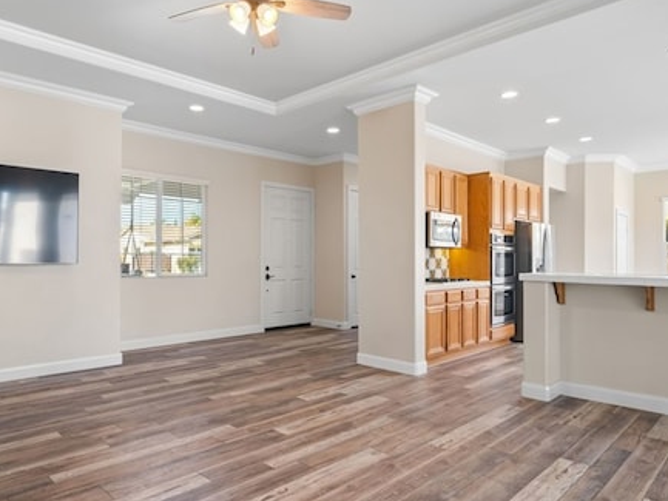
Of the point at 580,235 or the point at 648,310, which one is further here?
the point at 580,235

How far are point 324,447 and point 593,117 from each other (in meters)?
5.39

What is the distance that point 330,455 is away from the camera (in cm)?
275

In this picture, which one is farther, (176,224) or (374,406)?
(176,224)

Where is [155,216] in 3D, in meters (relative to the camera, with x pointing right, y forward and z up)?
(-2.43, 6.13, 0.45)

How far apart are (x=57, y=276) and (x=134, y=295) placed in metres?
1.31

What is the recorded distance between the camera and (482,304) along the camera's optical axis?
5937 millimetres

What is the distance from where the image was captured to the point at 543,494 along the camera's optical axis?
91.3 inches

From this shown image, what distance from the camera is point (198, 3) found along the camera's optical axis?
342 cm

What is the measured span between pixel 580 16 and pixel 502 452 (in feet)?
10.0

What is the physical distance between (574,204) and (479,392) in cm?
546

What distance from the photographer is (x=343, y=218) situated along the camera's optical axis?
773 centimetres

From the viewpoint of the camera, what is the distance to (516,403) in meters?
3.76

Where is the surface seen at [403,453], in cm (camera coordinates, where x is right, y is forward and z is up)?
(42, 278, -124)

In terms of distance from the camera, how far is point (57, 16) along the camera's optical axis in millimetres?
3477

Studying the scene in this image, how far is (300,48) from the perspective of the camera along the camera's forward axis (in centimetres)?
405

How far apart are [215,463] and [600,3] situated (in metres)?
3.92

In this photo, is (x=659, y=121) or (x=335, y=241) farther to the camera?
(x=335, y=241)

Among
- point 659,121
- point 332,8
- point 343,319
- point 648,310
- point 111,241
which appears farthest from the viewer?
point 343,319

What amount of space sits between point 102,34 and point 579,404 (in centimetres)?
493

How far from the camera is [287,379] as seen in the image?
14.5 feet

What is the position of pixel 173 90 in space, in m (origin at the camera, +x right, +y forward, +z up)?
(-1.66, 4.71, 1.65)

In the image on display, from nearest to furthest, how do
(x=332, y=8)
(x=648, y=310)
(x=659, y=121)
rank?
(x=332, y=8) < (x=648, y=310) < (x=659, y=121)
